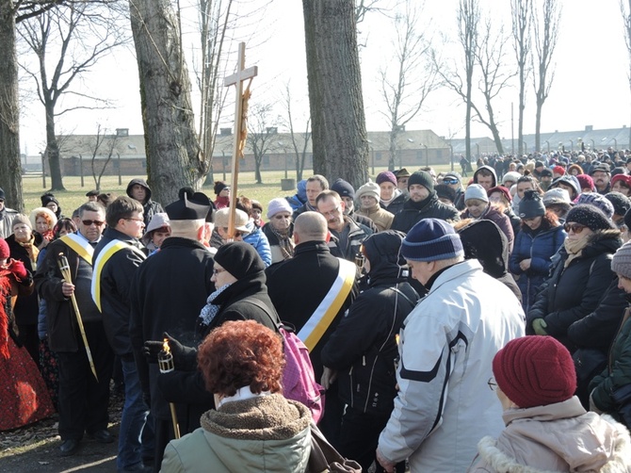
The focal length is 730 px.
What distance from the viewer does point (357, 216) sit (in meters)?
8.04

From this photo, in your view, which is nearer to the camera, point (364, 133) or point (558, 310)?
point (558, 310)

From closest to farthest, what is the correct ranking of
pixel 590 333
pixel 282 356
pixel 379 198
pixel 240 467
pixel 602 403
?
pixel 240 467, pixel 282 356, pixel 602 403, pixel 590 333, pixel 379 198

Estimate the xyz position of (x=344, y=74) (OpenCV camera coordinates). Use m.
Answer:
(0.39, -2.18, 9.90)

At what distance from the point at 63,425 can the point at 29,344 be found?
169cm

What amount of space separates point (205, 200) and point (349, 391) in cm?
169

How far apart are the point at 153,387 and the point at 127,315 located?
4.04ft

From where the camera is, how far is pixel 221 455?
2549 millimetres

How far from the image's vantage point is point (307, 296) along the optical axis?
4879 millimetres

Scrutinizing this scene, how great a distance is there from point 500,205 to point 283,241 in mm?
2586

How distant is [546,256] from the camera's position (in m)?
7.29

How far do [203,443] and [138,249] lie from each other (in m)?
3.38

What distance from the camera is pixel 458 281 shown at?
3453mm

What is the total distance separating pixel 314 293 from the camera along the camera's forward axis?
4887 mm

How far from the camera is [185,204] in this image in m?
4.75

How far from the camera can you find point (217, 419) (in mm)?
2625

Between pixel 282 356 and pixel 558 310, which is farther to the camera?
pixel 558 310

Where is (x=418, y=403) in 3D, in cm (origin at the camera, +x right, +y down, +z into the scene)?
(46, 75, 330)

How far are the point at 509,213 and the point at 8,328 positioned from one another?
5789 millimetres

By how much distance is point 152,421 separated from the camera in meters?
5.74

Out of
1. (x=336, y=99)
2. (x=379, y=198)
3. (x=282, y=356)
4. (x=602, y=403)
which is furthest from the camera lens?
(x=336, y=99)

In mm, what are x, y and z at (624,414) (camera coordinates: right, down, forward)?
(1634, 938, 3875)
